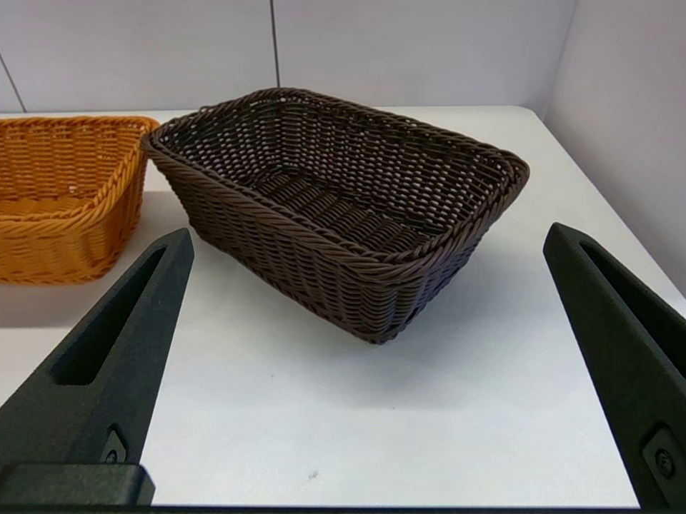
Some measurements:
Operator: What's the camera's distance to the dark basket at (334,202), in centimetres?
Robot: Around 48.7 centimetres.
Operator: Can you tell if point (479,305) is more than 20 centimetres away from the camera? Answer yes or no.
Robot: Yes.
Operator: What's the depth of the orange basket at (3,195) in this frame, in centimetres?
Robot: Around 50.5 centimetres.
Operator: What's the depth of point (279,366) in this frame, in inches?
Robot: Around 12.8 inches.
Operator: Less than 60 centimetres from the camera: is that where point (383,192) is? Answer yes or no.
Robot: Yes.
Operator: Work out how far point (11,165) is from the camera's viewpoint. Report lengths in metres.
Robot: Around 0.490 metres.
